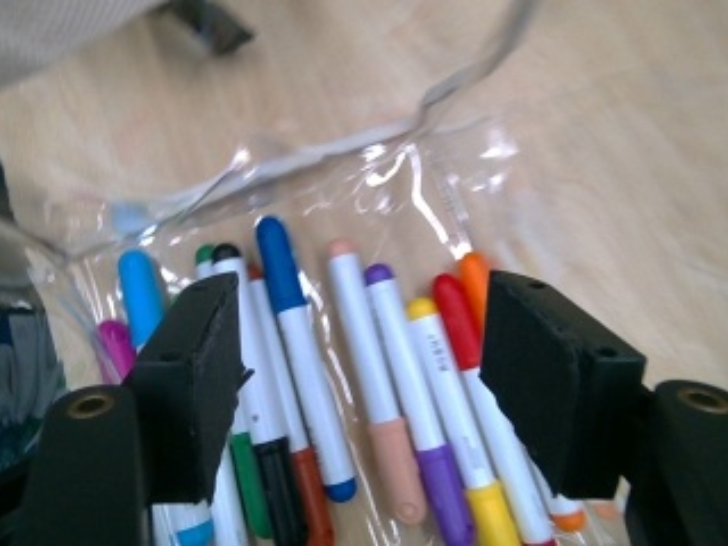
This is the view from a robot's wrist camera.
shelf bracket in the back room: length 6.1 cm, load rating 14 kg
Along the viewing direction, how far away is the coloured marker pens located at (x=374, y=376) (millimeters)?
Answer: About 232 mm
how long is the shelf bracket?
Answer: 6.1 cm
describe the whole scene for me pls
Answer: A set of coloured markers lies side by side in a clear plastic pouch on a pale wood-look surface. Two black gripper fingers reach in from the left and right. Part of a grey object shows at the top left, and something dark is at the left edge.
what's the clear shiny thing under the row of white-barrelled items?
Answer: a clear plastic pouch
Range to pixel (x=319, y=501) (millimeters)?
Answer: About 217 mm
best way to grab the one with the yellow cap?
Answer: grip gently across its barrel
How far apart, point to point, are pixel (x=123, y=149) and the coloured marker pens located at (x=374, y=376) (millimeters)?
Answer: About 173 mm
